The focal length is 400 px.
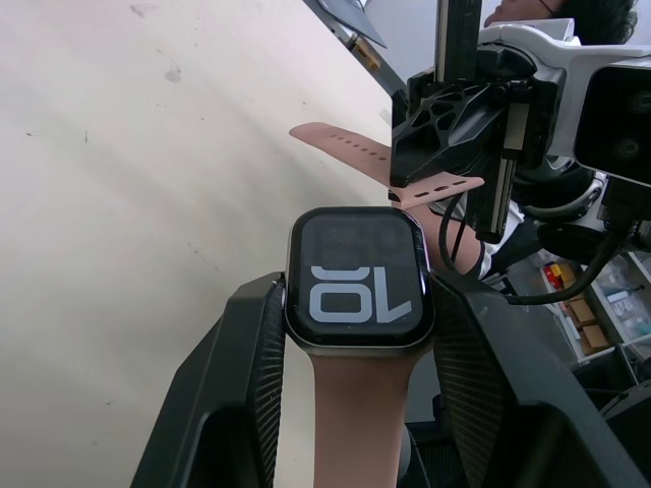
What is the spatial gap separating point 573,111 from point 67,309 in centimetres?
20.8

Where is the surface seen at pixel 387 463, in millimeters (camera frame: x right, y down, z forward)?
(16, 54, 96)

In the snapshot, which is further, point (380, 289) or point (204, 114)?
point (204, 114)

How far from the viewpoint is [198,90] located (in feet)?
0.913

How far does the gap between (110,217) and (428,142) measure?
0.135 meters

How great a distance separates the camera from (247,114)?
1.004ft

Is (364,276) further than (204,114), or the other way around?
(204,114)

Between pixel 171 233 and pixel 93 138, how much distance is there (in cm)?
5.8

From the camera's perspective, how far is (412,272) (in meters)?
0.095

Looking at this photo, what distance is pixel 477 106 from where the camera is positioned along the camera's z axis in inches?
5.84

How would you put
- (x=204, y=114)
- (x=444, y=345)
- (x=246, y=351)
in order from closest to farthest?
(x=246, y=351), (x=444, y=345), (x=204, y=114)

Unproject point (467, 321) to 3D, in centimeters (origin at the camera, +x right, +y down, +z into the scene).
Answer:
(2.6, 1.4, 7.2)

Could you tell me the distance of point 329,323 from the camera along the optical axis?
0.088 meters

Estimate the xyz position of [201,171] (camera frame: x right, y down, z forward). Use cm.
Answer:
(-6.9, -4.1, 23.0)

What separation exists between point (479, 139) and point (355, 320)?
0.290 ft

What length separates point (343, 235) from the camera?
0.340 feet

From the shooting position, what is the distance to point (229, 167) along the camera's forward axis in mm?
251

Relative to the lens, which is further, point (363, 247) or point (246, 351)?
point (363, 247)

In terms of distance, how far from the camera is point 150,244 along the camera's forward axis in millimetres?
178

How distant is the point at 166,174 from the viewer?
209 mm

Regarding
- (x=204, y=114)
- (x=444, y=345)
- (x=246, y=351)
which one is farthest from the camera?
(x=204, y=114)

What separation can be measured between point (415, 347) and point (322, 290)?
0.024m

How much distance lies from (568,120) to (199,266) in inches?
6.86
